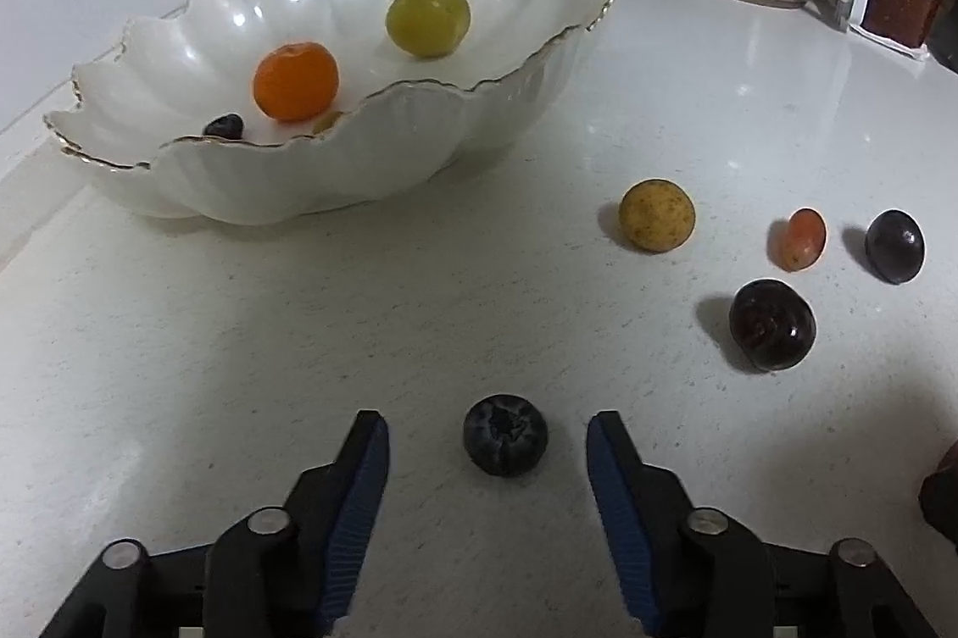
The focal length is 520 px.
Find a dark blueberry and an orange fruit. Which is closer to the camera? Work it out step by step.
Dark blueberry: pixel (504, 427), depth ~ 13.0 cm
Orange fruit: pixel (297, 80), depth ~ 22.9 cm
Depths: 13.0 < 22.9
Closer: dark blueberry
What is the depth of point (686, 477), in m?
0.130
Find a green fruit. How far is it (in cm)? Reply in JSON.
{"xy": [429, 14], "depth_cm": 25.8}
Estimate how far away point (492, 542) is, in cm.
12.2
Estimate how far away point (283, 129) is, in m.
0.244
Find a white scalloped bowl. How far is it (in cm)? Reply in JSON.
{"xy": [175, 75], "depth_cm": 25.8}
